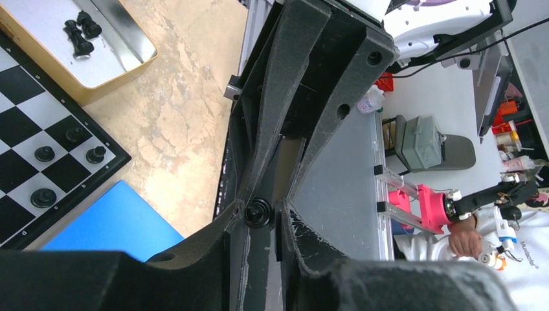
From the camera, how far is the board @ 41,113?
0.288 meters
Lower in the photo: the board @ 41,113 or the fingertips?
the fingertips
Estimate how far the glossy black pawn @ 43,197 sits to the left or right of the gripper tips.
left: 0.222 meters
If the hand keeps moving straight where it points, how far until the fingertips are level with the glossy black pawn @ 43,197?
0.071 meters
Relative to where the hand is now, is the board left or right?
left
